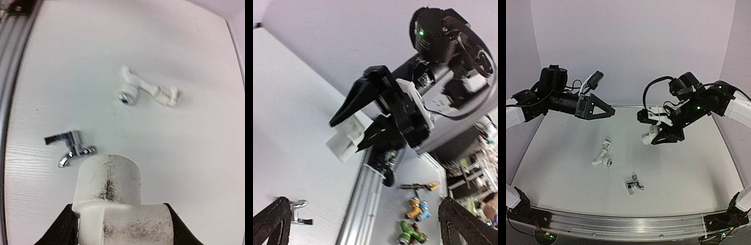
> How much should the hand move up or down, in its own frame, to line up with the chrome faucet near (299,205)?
It's 265 mm down.
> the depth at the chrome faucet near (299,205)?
Somewhere near 373 mm.
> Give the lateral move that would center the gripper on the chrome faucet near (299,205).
For the chrome faucet near (299,205): 166 mm to the left.
